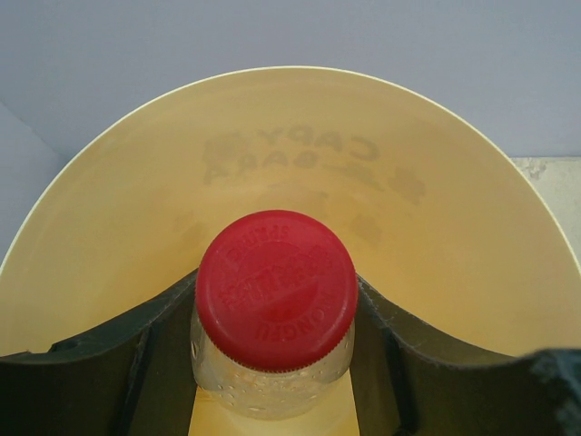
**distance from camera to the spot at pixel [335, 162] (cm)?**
24.5 cm

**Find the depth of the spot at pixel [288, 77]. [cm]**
18.1 cm

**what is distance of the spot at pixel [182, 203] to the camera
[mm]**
241 mm

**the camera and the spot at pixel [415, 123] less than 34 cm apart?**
yes

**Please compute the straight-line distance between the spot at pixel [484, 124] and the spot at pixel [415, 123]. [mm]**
263 mm

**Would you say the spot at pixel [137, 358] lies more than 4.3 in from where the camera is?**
no

